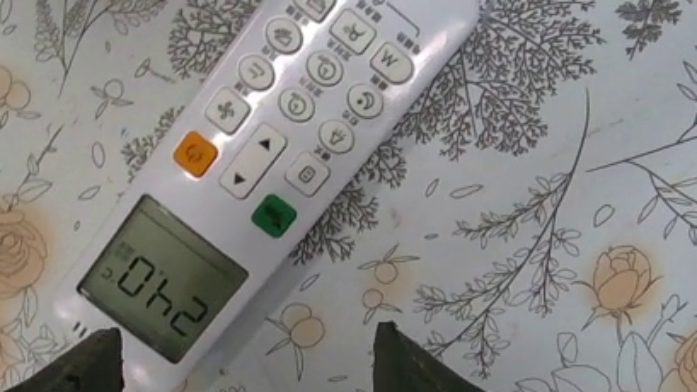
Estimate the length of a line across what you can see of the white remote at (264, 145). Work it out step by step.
Actual span ~ 4.4 cm
Edge pixels: (199, 93), (331, 199)
Apparent span = sqrt((331 - 199)**2 + (199 - 93)**2) = 169 px
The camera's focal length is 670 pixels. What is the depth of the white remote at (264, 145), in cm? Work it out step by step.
Distance from the camera = focal length * actual span / apparent span = 670 * 4.4 / 169 = 17.4 cm
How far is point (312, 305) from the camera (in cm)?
20.6
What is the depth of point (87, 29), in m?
0.194
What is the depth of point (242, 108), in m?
0.171
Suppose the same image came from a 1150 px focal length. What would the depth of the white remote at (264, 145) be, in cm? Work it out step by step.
Distance from the camera = focal length * actual span / apparent span = 1150 * 4.4 / 169 = 29.9 cm
